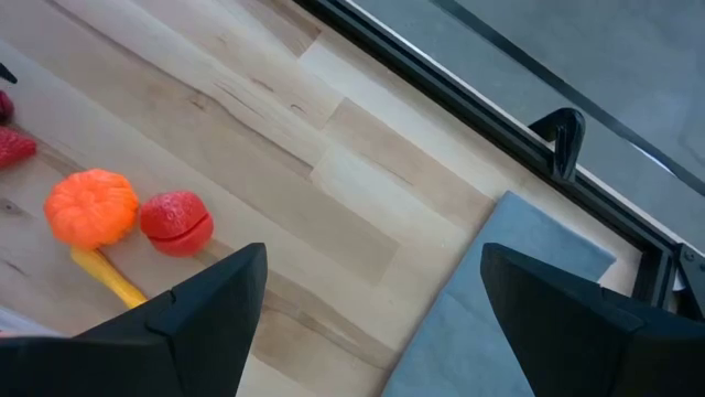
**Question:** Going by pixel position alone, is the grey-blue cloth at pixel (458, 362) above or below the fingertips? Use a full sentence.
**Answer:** The grey-blue cloth at pixel (458, 362) appears below the fingertips in the photo.

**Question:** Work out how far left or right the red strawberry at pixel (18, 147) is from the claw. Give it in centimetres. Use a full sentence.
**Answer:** The side-to-side move that centers the gripper on the red strawberry at pixel (18, 147) is 24.4 centimetres left.

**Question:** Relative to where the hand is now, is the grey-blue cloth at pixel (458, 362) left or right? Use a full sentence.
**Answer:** To reach the grey-blue cloth at pixel (458, 362), the hand has to go right.

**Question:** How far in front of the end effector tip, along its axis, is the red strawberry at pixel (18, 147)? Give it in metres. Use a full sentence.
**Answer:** The axial distance from the jaws to the red strawberry at pixel (18, 147) is 0.149 metres.

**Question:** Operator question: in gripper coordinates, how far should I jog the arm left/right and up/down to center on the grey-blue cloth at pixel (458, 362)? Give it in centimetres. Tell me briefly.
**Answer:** Shift 7.4 centimetres right and 16.7 centimetres down.

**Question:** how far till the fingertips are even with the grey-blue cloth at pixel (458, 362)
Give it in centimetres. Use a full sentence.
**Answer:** The forward offset of the grey-blue cloth at pixel (458, 362) from the gripper's fingertips along the gripper's axis is 12.5 centimetres.

